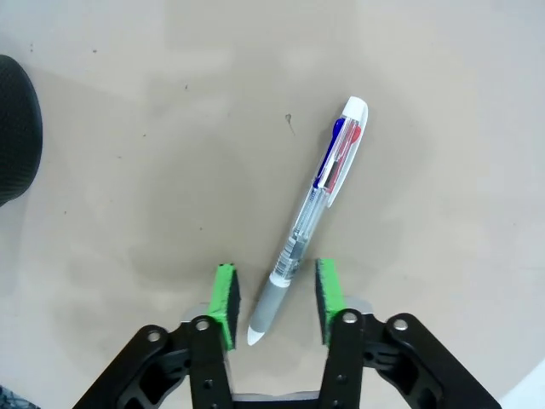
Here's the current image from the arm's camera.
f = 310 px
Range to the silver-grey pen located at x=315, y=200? 0.135 m
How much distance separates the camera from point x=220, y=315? 0.109 m
